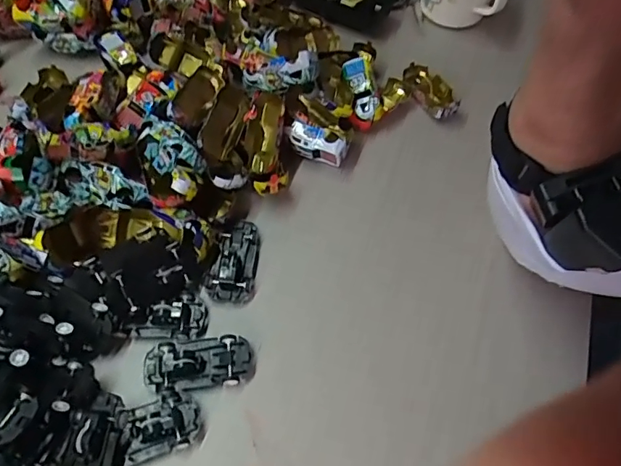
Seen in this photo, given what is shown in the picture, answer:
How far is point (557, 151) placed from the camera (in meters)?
0.20

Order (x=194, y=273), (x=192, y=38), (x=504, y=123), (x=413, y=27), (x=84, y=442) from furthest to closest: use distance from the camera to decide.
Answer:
(x=413, y=27) → (x=192, y=38) → (x=194, y=273) → (x=84, y=442) → (x=504, y=123)

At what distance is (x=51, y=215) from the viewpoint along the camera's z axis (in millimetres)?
313

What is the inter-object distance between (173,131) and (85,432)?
19.8cm

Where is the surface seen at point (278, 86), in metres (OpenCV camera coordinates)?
(-0.026, -0.119, 0.395)

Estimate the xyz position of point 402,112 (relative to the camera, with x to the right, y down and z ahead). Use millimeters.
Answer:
(82, -107, 429)

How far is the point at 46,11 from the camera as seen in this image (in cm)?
41.8

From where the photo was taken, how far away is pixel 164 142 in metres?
0.34

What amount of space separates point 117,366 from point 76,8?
312mm

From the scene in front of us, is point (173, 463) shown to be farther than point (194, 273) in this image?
No

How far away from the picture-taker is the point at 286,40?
0.43m

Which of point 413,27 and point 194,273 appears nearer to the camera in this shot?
point 194,273

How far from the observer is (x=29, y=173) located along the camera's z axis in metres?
0.33

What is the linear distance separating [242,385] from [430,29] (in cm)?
41.2

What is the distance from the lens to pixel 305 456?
11.35 inches

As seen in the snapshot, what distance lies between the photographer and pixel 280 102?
14.95 inches

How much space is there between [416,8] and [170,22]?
10.04 inches

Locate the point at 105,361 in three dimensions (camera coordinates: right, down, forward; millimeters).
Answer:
(-130, 82, 309)

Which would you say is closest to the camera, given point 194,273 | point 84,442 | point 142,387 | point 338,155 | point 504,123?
point 504,123

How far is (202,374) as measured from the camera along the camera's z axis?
298 mm

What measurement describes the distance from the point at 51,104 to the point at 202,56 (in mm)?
136

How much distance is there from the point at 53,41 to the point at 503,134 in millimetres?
402

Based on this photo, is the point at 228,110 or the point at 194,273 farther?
the point at 228,110
